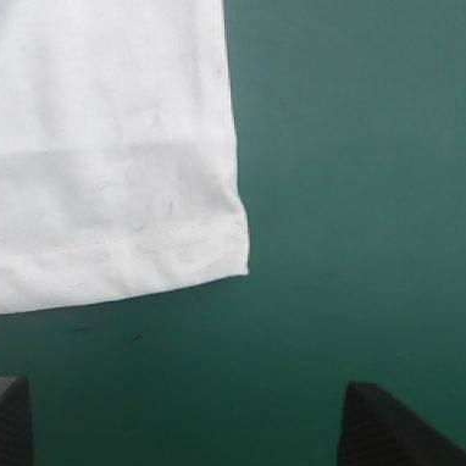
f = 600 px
Question: Which vertical adjustment, up or down in the camera picture, aims the jaws straight at the T-shirt seen at (1, 155)? Answer in a sentence.
Answer: In the wrist camera frame, the gripper points at the T-shirt seen at (1, 155) by going up.

Question: The T-shirt seen at (1, 155): how far in front of the fingers, along the direction the hand points? Answer in a sentence.
Answer: The remaining forward travel before the fingers are even with the T-shirt seen at (1, 155) is 102 mm.

Question: gripper has to go left to reach the T-shirt seen at (1, 155)? Answer yes or no.
Answer: yes

